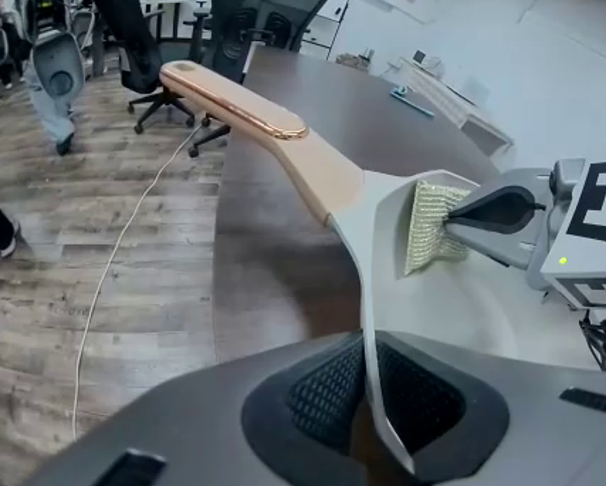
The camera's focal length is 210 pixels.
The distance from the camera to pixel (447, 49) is 2237 millimeters.
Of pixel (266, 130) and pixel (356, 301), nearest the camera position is pixel (266, 130).
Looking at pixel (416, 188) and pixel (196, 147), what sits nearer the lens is pixel (416, 188).
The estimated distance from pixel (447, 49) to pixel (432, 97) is 2063 millimeters.
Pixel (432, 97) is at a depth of 1698 millimeters.
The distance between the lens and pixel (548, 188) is 93 millimeters.
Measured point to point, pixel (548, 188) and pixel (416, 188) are 114 millimeters apart.
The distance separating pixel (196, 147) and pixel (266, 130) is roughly 1477 millimeters.
